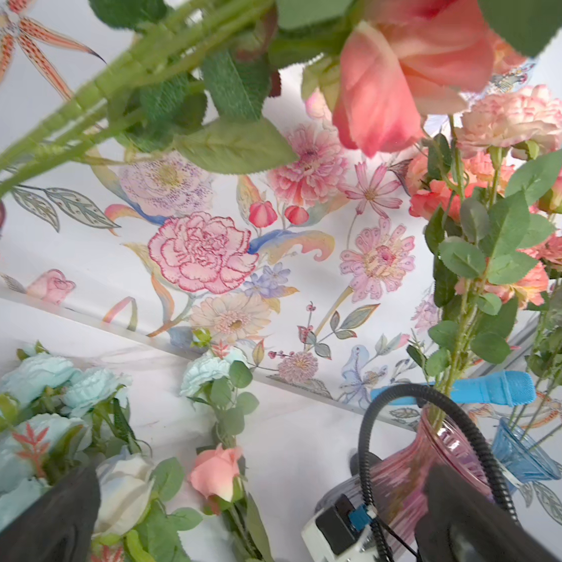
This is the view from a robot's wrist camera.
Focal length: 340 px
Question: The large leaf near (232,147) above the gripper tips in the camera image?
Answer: yes

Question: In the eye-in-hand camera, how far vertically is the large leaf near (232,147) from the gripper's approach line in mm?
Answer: up: 73 millimetres

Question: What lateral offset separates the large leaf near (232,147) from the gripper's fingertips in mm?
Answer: left: 16 millimetres

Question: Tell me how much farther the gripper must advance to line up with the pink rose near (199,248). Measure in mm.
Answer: 411 millimetres

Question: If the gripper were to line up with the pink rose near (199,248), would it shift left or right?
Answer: left

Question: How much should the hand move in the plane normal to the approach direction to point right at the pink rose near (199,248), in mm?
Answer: left: 94 millimetres; down: 80 millimetres

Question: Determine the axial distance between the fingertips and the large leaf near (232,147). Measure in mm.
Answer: 124 millimetres

